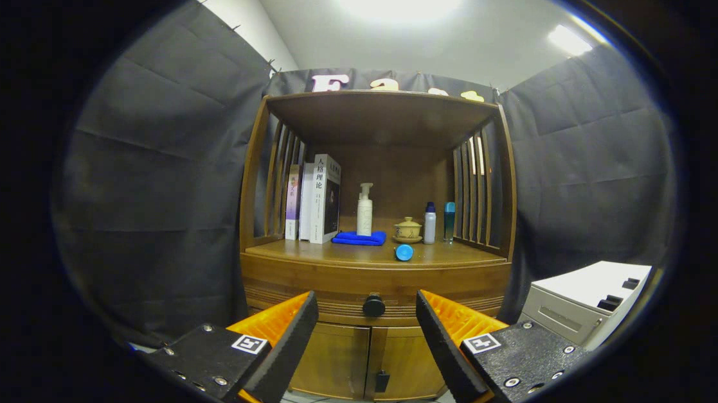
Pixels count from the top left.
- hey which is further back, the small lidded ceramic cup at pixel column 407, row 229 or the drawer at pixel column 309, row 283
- the small lidded ceramic cup
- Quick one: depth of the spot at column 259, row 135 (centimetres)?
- around 38.8 cm
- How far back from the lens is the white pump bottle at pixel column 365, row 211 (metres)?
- around 0.589 m
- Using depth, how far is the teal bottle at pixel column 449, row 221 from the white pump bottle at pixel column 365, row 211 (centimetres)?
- around 25.6 cm
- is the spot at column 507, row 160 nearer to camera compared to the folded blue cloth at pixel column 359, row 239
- yes
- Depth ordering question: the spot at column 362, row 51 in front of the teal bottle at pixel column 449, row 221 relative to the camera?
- no
